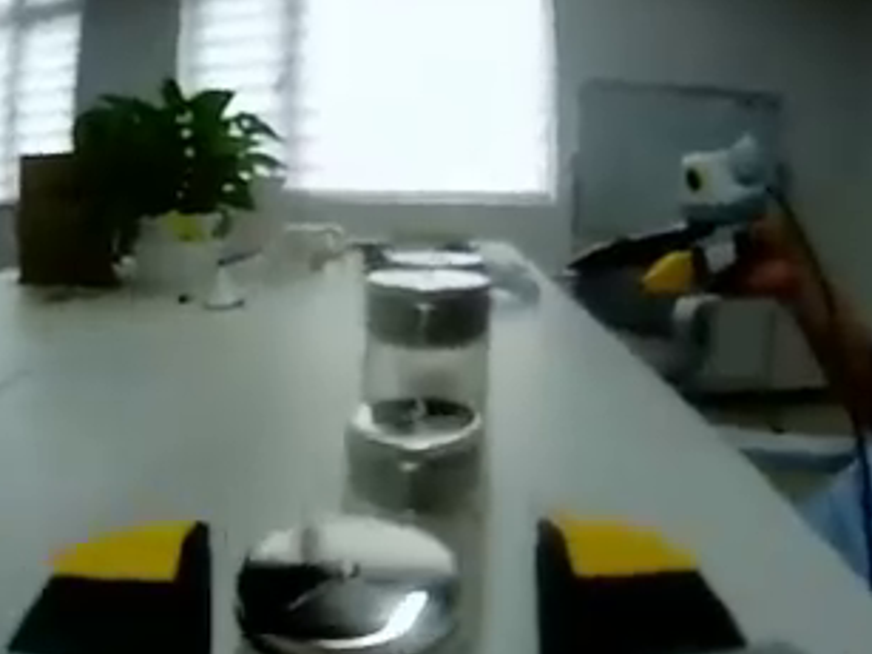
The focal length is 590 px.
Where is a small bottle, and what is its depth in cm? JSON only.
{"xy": [427, 314], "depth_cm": 23.8}
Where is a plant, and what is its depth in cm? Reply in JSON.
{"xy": [180, 154], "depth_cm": 97.0}
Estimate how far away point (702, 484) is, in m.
0.287
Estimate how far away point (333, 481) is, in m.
0.318
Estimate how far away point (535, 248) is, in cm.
245.9
